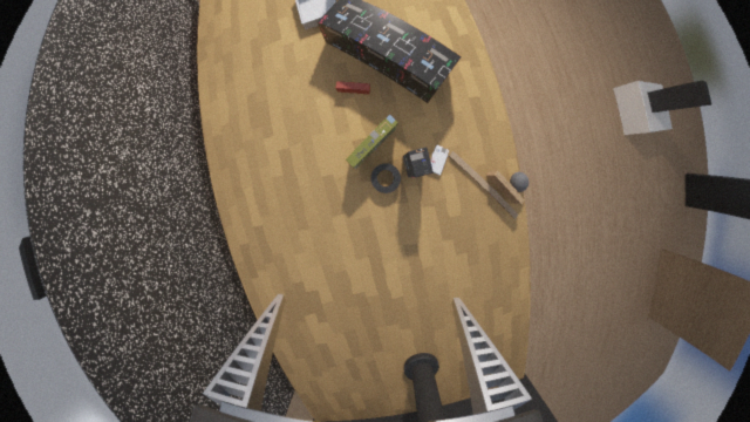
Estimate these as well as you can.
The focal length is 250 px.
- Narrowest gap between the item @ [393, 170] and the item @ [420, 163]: 1.5 cm
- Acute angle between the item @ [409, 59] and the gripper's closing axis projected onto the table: 33 deg
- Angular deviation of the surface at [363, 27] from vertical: 90 deg
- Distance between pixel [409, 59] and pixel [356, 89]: 11.9 cm
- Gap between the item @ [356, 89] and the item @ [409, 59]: 3.9 cm
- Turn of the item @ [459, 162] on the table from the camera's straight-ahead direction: 55 deg
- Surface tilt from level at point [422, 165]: 0 deg
